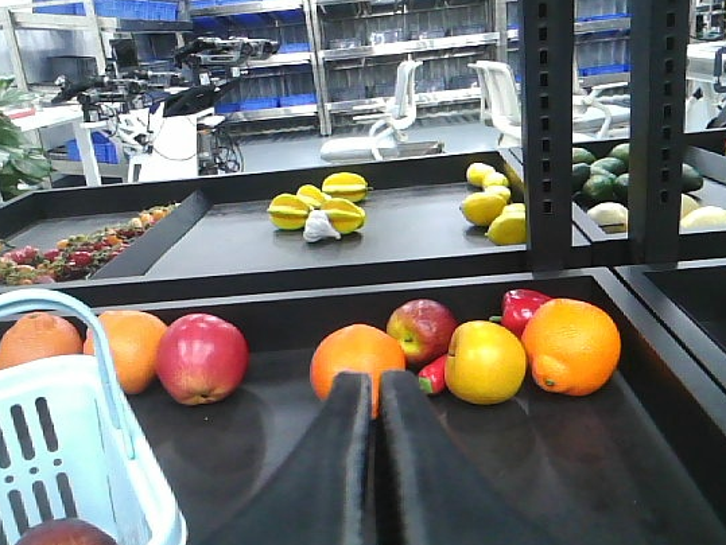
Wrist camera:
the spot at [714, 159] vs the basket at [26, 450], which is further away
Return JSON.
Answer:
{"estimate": "spot at [714, 159]"}
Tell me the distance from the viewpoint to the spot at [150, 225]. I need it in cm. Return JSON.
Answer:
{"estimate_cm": 144.3}
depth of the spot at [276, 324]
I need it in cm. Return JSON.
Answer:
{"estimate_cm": 83.6}
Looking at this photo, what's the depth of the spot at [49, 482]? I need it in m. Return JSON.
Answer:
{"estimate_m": 0.524}
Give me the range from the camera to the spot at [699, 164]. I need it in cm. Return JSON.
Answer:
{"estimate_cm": 144.8}
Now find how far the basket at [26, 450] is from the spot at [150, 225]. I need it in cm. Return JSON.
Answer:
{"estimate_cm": 97.4}
